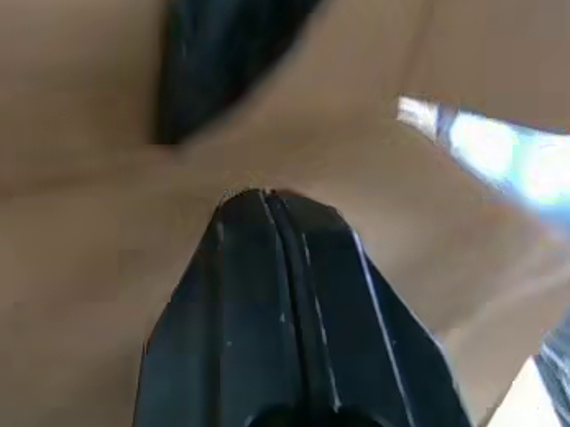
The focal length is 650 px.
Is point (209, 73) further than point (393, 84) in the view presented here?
No

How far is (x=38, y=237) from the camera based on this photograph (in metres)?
0.097

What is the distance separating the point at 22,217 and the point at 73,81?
0.023m

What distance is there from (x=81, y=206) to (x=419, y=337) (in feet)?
0.191

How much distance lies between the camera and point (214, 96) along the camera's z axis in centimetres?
11.4

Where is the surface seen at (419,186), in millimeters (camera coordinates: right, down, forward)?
(29, -6, 144)

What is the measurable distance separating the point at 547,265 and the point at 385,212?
3.3 centimetres

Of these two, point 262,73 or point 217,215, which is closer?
point 217,215

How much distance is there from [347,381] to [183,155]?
0.063 metres

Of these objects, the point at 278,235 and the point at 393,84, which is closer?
the point at 278,235

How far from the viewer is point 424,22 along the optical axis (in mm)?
159

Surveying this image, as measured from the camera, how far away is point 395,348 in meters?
0.066

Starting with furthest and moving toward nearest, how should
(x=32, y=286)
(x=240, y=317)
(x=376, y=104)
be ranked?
1. (x=376, y=104)
2. (x=32, y=286)
3. (x=240, y=317)

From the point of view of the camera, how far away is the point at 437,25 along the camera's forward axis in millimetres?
159

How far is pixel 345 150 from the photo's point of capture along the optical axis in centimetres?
14.1

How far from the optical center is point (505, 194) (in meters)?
0.152

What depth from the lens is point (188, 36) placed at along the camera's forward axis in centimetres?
10.6

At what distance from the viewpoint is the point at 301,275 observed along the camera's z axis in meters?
0.071

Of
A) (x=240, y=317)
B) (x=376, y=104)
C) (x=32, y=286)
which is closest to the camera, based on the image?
(x=240, y=317)

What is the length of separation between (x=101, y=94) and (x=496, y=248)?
8.0 cm

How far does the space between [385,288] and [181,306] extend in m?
0.022

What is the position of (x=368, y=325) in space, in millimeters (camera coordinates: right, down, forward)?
(8, 11, 67)

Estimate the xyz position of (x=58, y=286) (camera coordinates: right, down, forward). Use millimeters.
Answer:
(-33, 11, 94)
